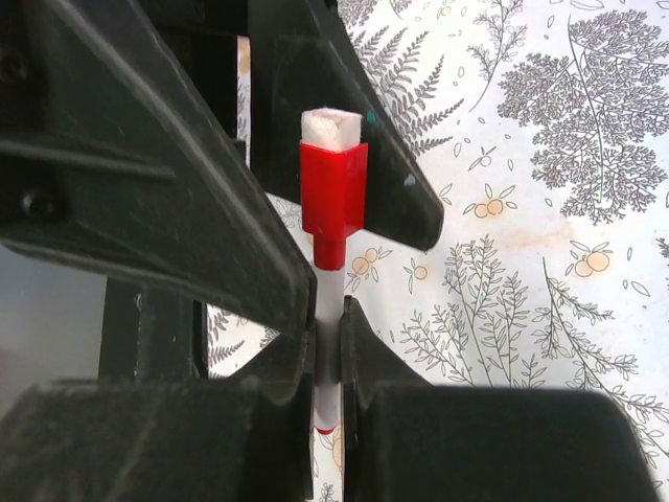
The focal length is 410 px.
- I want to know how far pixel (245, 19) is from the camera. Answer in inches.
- Around 5.2in.
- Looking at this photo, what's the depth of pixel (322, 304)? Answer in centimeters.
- Around 11.6cm.
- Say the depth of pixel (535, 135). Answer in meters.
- Around 0.242m.
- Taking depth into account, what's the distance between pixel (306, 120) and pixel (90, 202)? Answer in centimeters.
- Around 5.4cm.
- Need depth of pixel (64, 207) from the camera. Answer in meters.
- Around 0.099m.
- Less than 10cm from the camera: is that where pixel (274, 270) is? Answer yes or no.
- Yes.
